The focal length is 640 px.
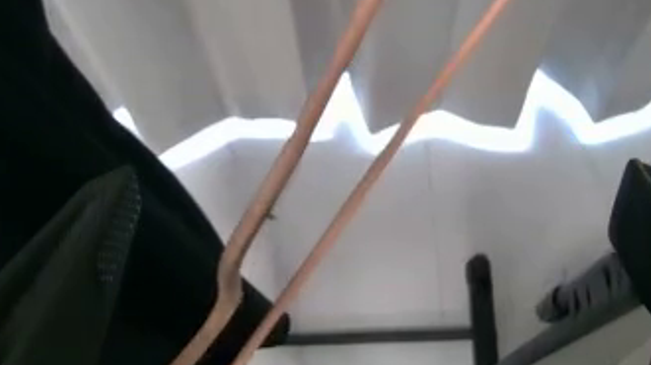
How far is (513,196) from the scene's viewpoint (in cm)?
115.0

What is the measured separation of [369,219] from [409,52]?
0.307 m

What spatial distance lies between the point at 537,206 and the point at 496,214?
0.076m

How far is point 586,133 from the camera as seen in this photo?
1175 millimetres

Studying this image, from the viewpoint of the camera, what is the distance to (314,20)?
96.1 centimetres

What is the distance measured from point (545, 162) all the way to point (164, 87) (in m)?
0.694

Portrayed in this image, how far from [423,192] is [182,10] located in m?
0.522

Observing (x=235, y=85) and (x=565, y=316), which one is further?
(x=235, y=85)

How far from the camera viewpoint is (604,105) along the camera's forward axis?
1.156 meters

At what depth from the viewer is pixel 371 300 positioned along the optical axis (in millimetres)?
1102

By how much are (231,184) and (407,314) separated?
393 millimetres

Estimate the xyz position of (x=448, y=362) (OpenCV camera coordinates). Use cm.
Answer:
(20.8, 30.1, 105.8)

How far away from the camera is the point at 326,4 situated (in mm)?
925

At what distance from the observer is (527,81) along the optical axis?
1099 millimetres

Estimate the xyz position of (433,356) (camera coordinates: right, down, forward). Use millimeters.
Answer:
(182, 292, 1062)

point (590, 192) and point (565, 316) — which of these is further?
point (590, 192)

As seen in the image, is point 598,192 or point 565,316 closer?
point 565,316

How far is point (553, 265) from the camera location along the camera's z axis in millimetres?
1107

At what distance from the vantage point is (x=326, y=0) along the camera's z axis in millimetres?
916

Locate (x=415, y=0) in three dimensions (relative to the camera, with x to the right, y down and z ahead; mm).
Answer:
(128, -258, 907)

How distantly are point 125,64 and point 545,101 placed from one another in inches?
29.00
